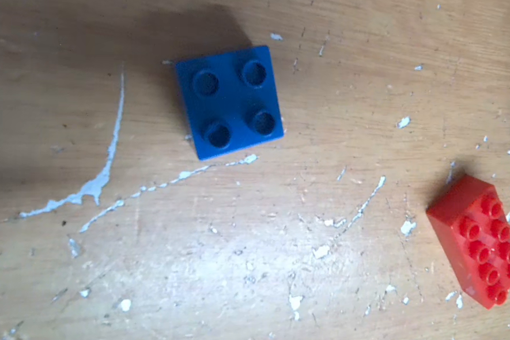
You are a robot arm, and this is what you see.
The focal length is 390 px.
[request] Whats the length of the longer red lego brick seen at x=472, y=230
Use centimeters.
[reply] 6.8
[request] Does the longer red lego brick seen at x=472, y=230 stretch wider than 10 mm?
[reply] yes
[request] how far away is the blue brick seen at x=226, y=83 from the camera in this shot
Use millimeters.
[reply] 130
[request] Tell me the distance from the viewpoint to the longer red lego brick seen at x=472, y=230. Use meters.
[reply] 0.199
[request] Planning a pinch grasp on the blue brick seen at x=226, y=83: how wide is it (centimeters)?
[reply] 3.2
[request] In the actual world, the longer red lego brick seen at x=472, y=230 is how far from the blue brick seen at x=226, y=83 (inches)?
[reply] 5.7
